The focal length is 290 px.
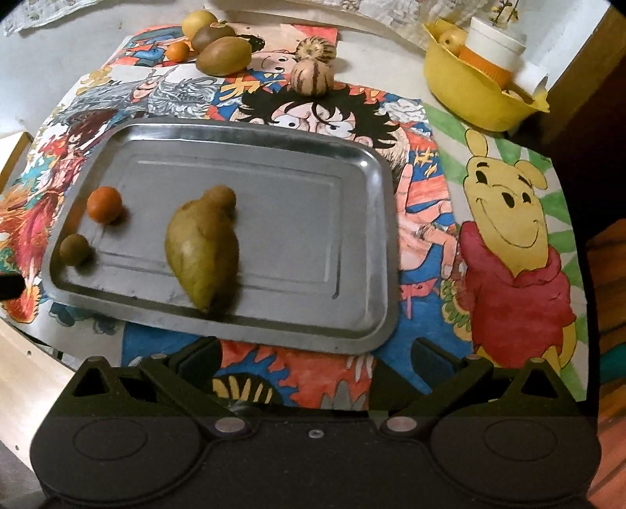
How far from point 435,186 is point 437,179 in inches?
0.41

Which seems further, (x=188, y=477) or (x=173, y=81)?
(x=173, y=81)

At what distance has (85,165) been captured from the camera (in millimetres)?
213

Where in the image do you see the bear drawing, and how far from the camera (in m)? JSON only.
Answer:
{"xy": [508, 235], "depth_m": 0.285}

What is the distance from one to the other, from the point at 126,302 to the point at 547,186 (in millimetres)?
534

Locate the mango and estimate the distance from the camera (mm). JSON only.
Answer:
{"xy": [201, 250], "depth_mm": 171}

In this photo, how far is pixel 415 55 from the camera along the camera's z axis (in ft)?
1.276

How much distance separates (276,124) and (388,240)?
17.3 centimetres

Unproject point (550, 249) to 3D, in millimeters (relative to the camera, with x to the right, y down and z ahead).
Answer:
(301, -27, 288)

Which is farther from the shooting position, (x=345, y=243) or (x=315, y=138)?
(x=315, y=138)

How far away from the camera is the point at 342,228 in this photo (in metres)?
0.248

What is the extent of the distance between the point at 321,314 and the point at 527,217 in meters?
0.300

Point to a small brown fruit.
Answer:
(223, 197)

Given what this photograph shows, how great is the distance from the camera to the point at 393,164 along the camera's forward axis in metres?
0.285

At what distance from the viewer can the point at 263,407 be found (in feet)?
0.605

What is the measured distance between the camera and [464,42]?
27.5cm

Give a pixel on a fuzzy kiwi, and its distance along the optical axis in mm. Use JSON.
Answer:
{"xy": [74, 249], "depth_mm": 178}

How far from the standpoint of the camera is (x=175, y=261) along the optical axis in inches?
6.84

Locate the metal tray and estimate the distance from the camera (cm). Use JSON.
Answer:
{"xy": [352, 242], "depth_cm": 24.4}

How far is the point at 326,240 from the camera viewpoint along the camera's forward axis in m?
0.241

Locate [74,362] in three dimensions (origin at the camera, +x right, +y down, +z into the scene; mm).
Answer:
(-195, 75, 166)

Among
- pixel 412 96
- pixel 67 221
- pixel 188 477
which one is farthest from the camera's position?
pixel 412 96
